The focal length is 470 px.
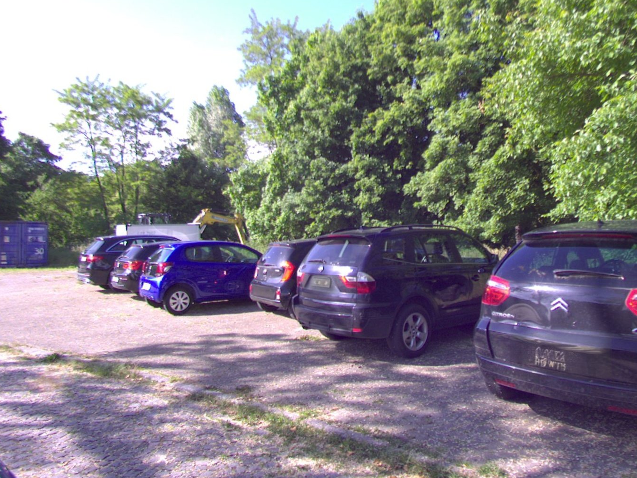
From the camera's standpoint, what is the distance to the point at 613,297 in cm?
312

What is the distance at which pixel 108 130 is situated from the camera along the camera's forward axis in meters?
48.0

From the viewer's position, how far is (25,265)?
28.2 metres

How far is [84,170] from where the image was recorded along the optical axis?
146 ft

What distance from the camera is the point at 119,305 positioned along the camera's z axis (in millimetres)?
12000

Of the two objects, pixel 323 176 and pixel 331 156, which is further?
pixel 331 156

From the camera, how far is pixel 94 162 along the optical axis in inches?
1665

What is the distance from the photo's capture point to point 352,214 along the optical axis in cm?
2485

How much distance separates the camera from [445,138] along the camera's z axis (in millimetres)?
22811

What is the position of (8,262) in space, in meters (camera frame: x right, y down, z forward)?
(-16.88, 1.25, 27.75)

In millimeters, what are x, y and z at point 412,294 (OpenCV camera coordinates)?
(1161, 665, 5705)

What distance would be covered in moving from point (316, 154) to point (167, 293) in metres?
17.8

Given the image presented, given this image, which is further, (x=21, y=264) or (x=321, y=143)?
(x=21, y=264)

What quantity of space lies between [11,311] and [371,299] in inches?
376

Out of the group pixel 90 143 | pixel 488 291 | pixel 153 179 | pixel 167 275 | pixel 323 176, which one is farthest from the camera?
pixel 90 143

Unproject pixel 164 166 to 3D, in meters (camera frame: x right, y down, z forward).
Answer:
(-14.49, -6.76, 46.50)

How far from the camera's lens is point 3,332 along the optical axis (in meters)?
8.91

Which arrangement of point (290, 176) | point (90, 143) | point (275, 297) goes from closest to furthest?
point (275, 297), point (290, 176), point (90, 143)

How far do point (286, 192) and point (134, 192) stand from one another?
1910cm

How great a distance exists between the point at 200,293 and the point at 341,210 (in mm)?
15722

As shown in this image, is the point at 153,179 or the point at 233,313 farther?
the point at 153,179

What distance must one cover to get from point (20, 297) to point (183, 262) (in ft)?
24.7

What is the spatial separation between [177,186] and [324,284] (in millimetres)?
40569
